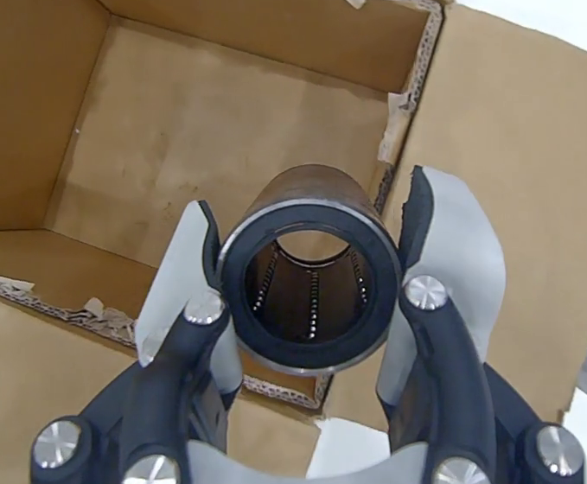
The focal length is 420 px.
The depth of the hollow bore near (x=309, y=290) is 13.4 centimetres.
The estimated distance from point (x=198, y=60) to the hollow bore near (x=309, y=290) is 32.1 centimetres.
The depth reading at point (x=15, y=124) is 33.3 centimetres.
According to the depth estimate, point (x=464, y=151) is 20.6 centimetres from the camera.
